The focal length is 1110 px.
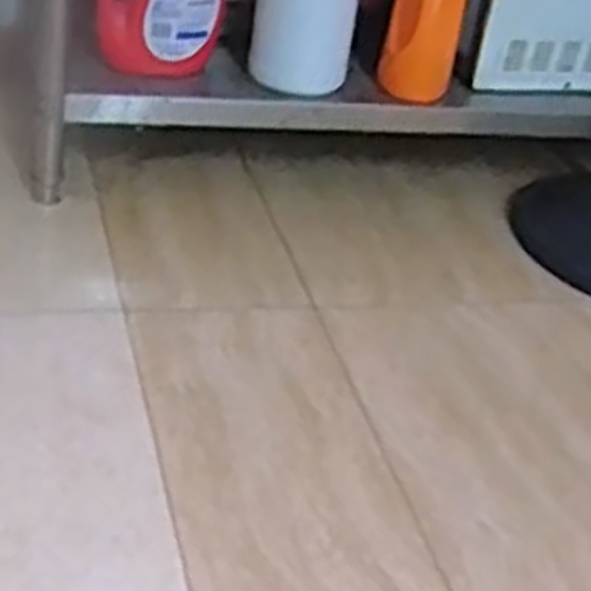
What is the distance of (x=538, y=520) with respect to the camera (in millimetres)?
1266

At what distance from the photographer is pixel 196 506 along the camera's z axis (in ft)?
3.881

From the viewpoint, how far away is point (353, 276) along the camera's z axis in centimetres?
165.0

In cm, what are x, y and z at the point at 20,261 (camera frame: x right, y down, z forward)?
(-40.9, -5.1, 162.7)

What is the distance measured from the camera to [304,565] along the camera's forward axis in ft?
3.722

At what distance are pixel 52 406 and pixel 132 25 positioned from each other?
636 mm

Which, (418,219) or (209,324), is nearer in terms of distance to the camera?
(209,324)

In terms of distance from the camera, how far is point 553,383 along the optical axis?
4.896ft

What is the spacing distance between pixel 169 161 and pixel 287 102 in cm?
25.8

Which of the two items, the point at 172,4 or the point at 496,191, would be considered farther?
the point at 496,191

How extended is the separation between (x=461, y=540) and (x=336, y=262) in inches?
22.64

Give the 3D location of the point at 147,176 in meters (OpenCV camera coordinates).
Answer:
(-0.245, -0.198, 1.824)

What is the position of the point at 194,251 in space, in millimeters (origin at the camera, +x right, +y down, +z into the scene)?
(-151, -66, 1644)

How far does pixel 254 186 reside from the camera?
1.815m

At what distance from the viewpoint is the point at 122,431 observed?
1.266 m

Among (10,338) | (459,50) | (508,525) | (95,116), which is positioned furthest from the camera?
(459,50)

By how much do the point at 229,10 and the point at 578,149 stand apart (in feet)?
2.042

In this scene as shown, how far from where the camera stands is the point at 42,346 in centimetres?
140.0

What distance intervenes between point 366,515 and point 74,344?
0.454 m

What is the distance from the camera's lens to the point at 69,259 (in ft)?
5.413

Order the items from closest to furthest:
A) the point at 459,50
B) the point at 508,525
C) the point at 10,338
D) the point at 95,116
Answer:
the point at 508,525
the point at 10,338
the point at 95,116
the point at 459,50

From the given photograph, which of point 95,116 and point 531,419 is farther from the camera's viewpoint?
point 95,116

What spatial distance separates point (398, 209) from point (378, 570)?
0.821 metres
